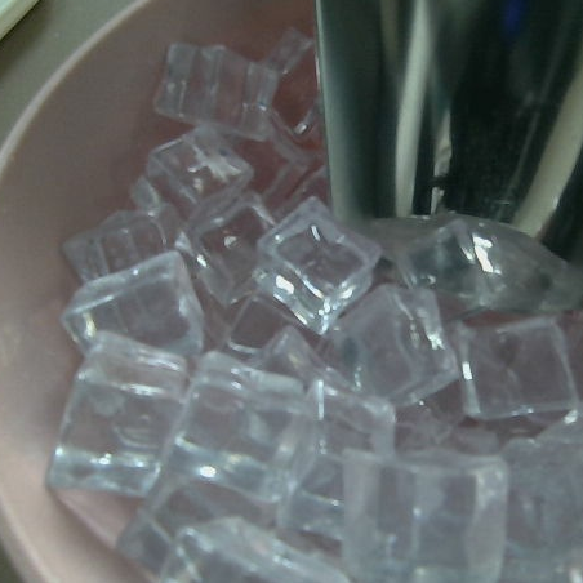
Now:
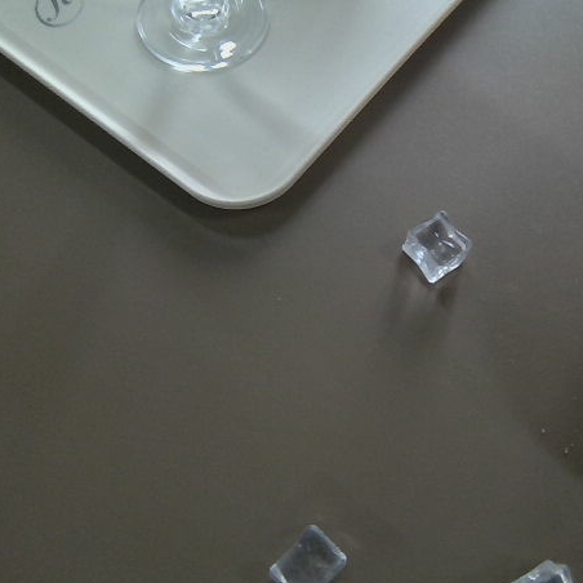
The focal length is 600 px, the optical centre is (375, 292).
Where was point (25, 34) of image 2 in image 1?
out of view
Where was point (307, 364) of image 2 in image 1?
out of view
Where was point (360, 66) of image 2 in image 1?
out of view
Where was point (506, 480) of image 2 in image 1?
out of view
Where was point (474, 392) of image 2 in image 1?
out of view
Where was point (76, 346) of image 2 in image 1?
out of view
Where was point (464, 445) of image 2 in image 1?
out of view
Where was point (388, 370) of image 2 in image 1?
out of view
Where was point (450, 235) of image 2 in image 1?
out of view
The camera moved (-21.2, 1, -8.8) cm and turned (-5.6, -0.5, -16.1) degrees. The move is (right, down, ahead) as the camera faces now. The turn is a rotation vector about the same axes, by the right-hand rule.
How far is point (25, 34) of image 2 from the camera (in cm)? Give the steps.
Same point in image 1: out of view, so can't triangulate
Estimated depth ≈ 31.2 cm
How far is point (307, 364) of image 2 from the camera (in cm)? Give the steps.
Same point in image 1: out of view, so can't triangulate
Estimated depth ≈ 26.2 cm
